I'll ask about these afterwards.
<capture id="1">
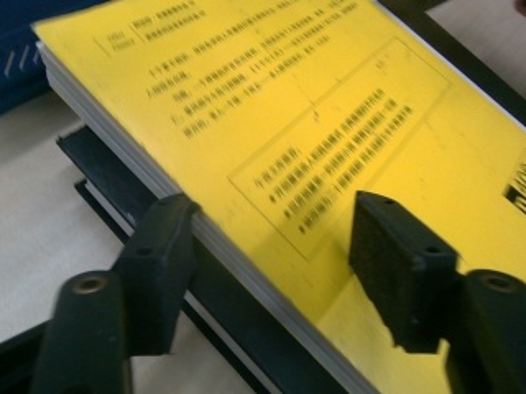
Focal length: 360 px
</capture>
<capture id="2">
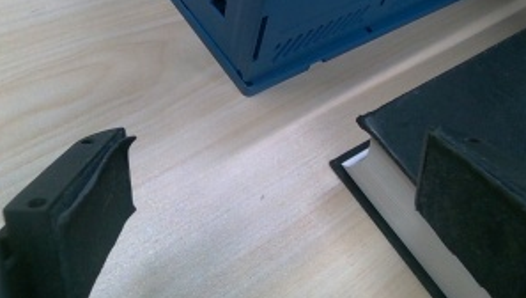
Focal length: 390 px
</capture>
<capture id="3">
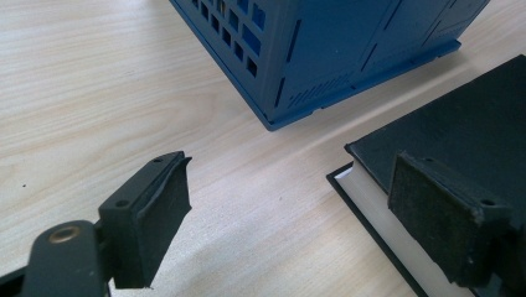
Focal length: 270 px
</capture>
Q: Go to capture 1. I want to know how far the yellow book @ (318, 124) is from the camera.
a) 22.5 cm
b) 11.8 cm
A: b
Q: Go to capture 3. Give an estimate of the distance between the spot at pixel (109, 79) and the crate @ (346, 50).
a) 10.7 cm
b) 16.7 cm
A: b
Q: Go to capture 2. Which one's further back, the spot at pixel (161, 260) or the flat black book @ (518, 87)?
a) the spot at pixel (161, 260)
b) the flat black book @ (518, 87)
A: b
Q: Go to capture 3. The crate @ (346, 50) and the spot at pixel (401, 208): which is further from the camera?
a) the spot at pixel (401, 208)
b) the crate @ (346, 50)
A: b
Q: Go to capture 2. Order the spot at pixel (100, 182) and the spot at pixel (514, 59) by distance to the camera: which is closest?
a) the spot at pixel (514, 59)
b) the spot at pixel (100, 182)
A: b
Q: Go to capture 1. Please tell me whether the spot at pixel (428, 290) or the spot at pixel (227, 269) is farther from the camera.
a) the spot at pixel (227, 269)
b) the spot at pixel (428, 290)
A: a
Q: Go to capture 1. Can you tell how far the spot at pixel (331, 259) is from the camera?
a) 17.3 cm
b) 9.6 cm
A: b
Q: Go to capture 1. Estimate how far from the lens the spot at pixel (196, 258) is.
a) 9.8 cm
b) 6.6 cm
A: a
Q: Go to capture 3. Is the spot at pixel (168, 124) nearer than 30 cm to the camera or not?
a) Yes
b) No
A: a
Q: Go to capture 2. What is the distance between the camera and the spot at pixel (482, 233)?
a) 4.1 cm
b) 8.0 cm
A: b
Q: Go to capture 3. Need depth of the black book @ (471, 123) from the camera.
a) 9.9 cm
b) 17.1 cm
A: b
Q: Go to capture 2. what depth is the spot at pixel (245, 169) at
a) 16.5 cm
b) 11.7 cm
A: a
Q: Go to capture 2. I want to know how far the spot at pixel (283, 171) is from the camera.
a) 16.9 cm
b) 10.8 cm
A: a
